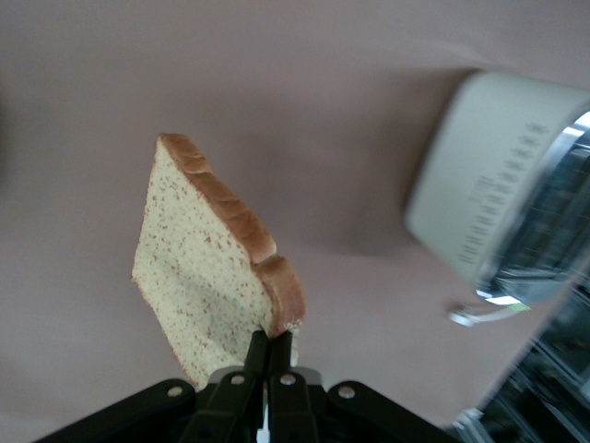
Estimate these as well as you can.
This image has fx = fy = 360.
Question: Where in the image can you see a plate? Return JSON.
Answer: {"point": null}

Question: How far does the camera sit from the bread? (in centimetres) Return JSON.
Answer: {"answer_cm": 17.1}

Question: I want to know how far point [18, 64] is from the camera. (in centimetres) Return JSON.
Answer: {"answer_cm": 31.9}

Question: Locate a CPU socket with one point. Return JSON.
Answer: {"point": null}

